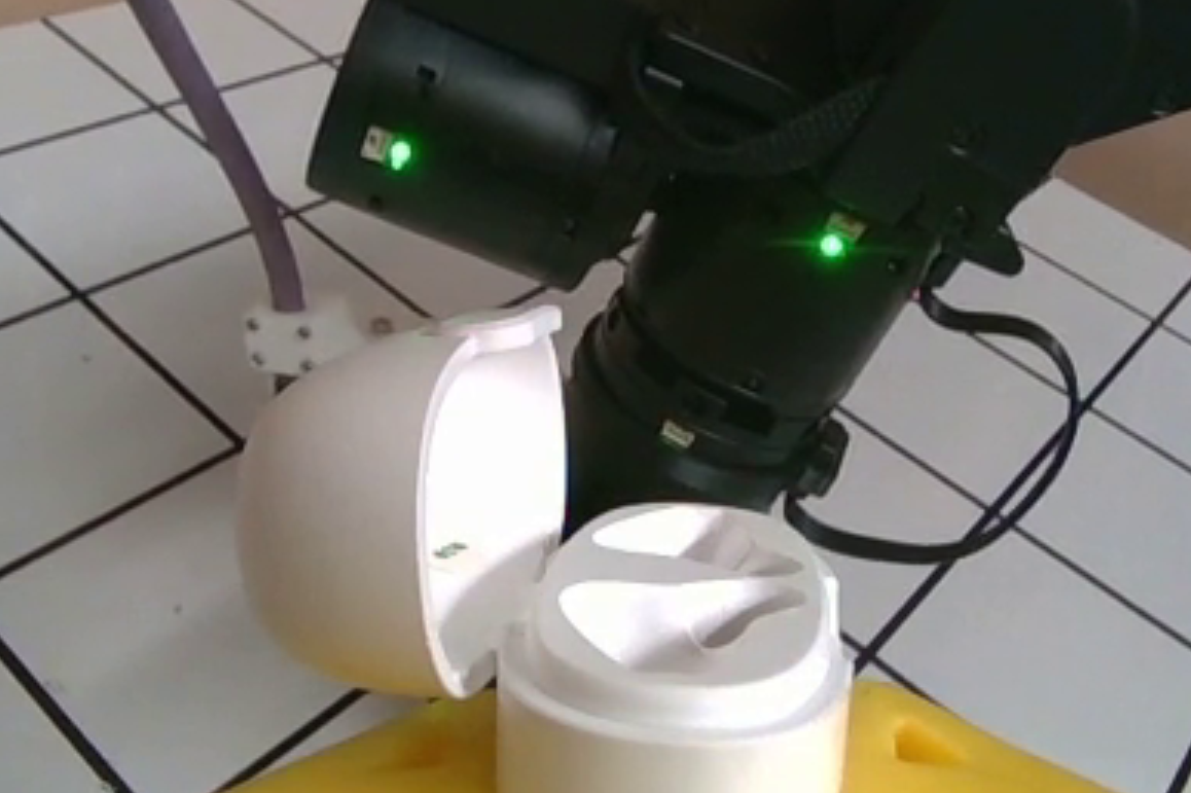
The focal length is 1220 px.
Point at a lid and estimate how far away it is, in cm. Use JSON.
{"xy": [402, 473], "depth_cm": 6.7}
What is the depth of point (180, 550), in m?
0.380
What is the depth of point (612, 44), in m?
0.221
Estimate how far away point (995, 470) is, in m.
0.497
